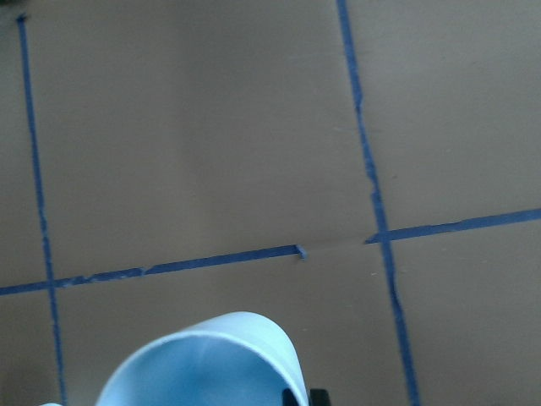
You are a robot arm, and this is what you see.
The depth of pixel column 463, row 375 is 371 mm.
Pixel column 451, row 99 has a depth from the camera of 387 mm.
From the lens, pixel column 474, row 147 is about 380 mm away.
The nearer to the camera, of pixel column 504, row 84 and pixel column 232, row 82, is pixel column 504, row 84.
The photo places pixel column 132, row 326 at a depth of 449 mm.
